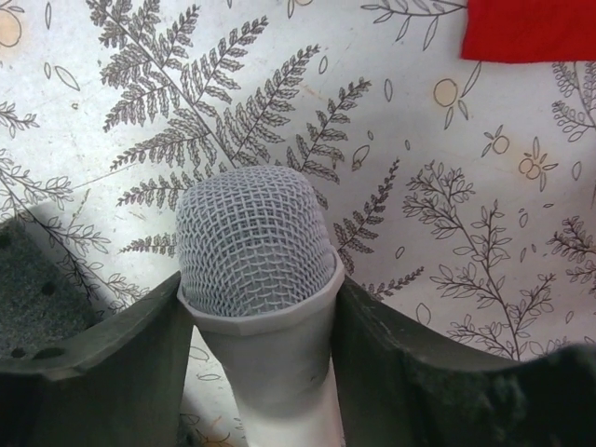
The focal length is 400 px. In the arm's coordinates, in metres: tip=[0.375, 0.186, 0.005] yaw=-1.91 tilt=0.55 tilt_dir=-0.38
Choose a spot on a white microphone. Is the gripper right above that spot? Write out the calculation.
White microphone: pixel (259, 260)
Spot straight below the gripper: (259, 277)
Offset right in the image ≈ -0.001 m
Offset up in the image ≈ 0.023 m
Image right, in the arm's axes = (cos(yaw), sin(yaw)) = (cos(-1.91), sin(-1.91)) = (-0.333, -0.943)
Image up, in the arm's axes = (-sin(yaw), cos(yaw)) = (0.943, -0.333)
Move = offset right × image right + offset up × image up = -0.001 × (-0.333, -0.943) + 0.023 × (0.943, -0.333) = (0.022, -0.007) m
Target = tip + move = (0.375, 0.186) + (0.022, -0.007) = (0.397, 0.179) m
Length of the move = √(0.022² + (-0.007)²) = 0.023 m
Lined up (within 0.02 m)? 0.023 ≥ 0.02, so no
